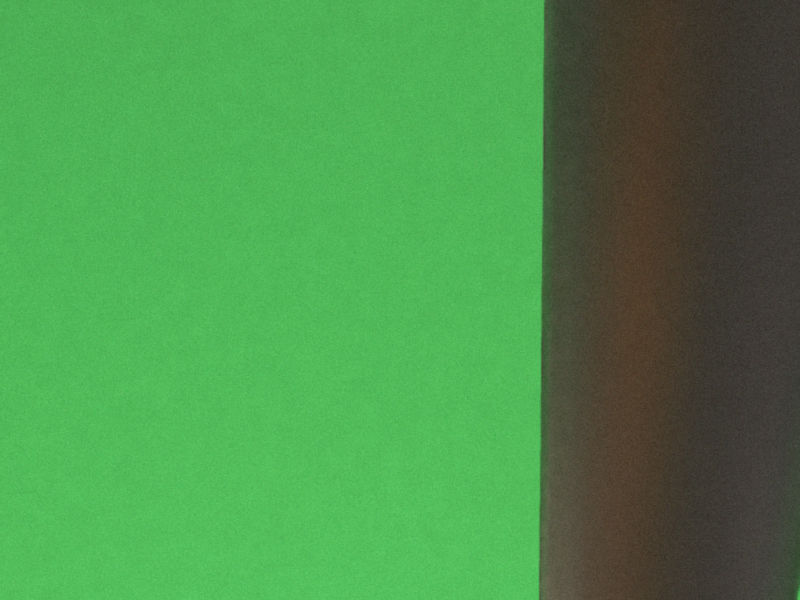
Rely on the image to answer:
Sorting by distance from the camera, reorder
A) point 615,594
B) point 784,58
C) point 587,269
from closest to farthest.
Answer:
point 784,58
point 587,269
point 615,594

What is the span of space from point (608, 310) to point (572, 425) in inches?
1.85

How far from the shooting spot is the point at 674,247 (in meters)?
0.366

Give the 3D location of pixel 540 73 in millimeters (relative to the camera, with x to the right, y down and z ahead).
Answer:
(219, -353, 2584)

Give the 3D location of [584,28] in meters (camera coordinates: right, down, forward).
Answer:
(0.039, -0.057, 0.348)

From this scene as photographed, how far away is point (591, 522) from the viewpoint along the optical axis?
1.436ft

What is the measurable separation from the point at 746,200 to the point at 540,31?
7.736ft

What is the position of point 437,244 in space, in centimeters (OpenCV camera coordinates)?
(5.1, -7.5, 225.4)

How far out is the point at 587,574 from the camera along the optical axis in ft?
1.482

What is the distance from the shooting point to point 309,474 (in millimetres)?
1925

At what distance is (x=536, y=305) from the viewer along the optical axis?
2185 millimetres

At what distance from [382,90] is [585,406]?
211.9cm

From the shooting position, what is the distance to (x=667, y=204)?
35.9 cm

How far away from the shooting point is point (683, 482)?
41.4 cm

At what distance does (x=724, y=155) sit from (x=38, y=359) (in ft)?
5.716

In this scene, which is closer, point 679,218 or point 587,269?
point 679,218

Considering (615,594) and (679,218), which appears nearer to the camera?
(679,218)

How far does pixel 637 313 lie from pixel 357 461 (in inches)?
62.19

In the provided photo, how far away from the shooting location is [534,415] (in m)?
2.036

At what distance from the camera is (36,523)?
182.9 cm

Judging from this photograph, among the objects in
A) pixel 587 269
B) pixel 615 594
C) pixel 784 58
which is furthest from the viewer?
pixel 615 594

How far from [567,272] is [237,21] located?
2262 millimetres
